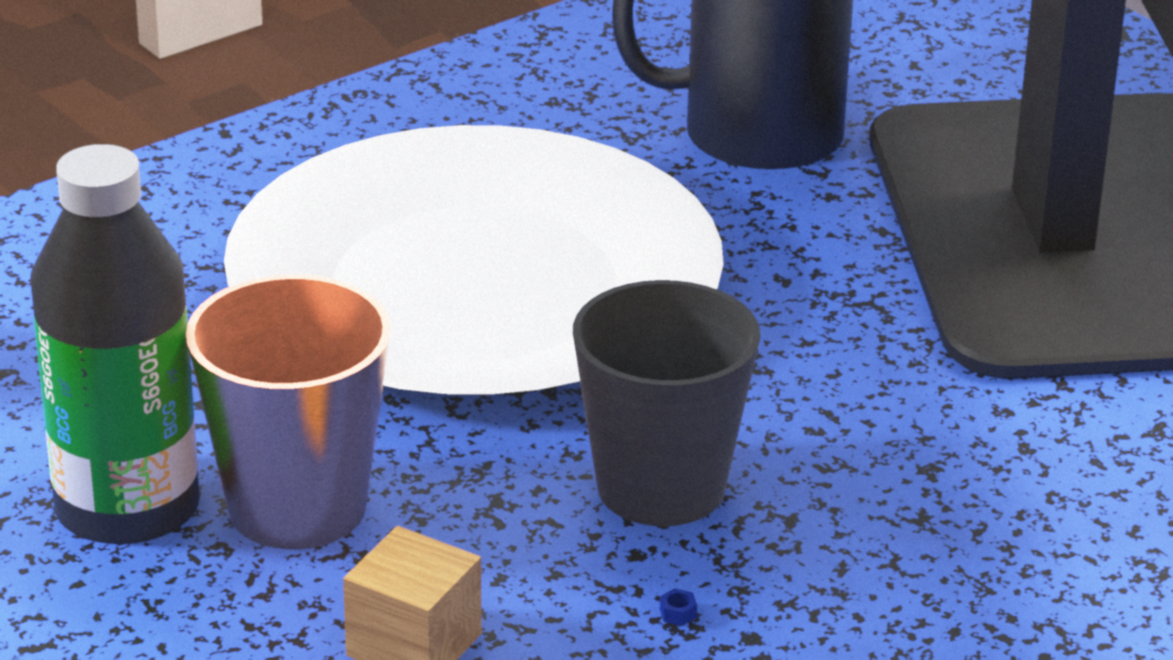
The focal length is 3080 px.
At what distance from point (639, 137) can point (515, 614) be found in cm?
36.0

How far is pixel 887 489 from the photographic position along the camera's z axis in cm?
123.2

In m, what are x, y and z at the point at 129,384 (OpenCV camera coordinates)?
(-0.171, 0.020, 1.156)

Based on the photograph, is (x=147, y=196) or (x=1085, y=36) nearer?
(x=1085, y=36)

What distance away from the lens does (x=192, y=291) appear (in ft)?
4.410

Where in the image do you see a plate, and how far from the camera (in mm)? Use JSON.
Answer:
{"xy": [477, 244], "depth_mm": 1372}

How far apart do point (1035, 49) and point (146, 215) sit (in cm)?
42.1

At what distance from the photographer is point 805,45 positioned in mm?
1403

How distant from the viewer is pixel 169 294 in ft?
3.770

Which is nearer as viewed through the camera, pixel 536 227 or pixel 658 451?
pixel 658 451

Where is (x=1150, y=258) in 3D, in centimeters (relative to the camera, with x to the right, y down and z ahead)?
(24.9, -3.2, 135.9)

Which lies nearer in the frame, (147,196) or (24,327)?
(24,327)

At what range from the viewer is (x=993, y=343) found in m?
1.302

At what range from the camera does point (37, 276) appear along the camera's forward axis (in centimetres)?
114.9

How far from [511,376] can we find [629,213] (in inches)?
5.58

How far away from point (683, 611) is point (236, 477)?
7.03 inches

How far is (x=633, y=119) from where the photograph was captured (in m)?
1.473

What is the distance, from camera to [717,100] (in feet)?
4.682
